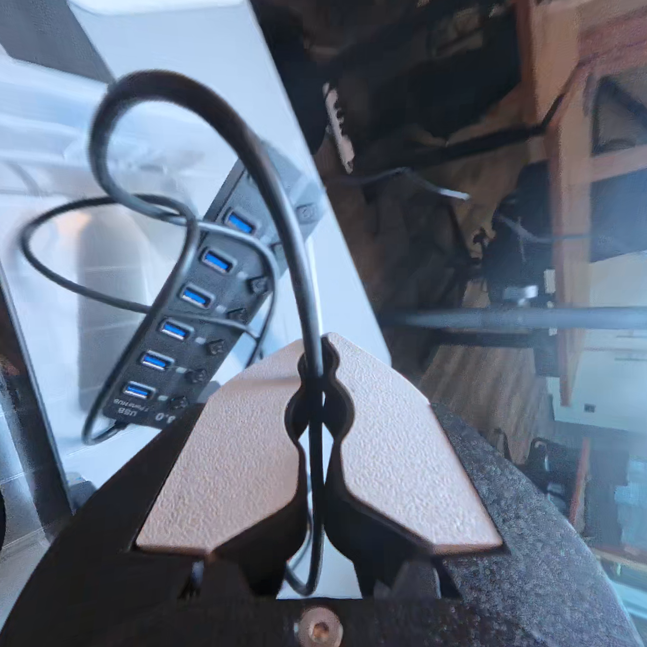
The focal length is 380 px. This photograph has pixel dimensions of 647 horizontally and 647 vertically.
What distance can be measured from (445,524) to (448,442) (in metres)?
0.02

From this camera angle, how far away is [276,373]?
0.11 meters

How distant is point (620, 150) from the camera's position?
2457 millimetres

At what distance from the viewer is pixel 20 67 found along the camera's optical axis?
0.12 meters

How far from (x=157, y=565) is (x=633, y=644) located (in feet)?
0.23

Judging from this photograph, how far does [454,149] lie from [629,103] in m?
2.67

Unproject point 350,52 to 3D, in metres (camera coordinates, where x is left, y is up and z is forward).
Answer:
(-0.075, 0.732, 1.146)

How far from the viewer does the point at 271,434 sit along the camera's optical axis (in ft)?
0.27

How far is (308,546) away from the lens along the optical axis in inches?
14.22

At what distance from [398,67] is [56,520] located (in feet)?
7.31

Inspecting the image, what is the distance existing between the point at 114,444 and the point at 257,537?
0.21 meters

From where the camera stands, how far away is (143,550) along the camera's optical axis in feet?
0.19

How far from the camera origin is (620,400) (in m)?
4.81

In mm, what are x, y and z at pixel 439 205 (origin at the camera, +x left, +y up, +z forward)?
(-683, 664, 2330)

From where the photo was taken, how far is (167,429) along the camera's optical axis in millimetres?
85

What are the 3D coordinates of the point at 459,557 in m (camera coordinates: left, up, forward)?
(-0.023, -0.039, 0.058)

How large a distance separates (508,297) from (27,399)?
452 millimetres

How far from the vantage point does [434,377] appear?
7.790 ft
